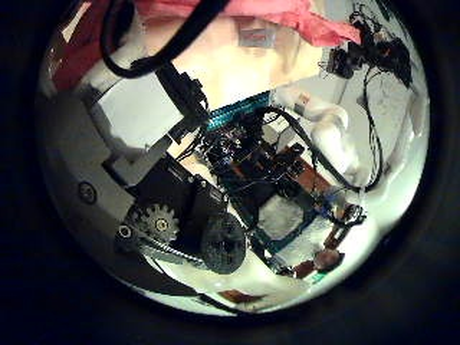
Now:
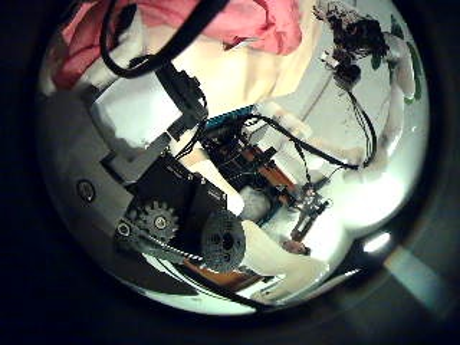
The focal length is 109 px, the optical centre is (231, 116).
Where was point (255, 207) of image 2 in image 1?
[284, 217]
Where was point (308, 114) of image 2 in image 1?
[338, 101]
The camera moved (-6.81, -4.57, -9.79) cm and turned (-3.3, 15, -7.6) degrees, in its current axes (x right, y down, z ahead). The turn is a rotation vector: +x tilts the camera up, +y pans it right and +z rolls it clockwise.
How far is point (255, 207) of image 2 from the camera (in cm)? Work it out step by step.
Match in image 1: (284, 217)
Lens distortion: too large to triangulate
Depth: about 58.7 cm
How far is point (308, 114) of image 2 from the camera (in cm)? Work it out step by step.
Match in image 1: (338, 101)
Lens distortion: too large to triangulate
Depth: about 109.9 cm
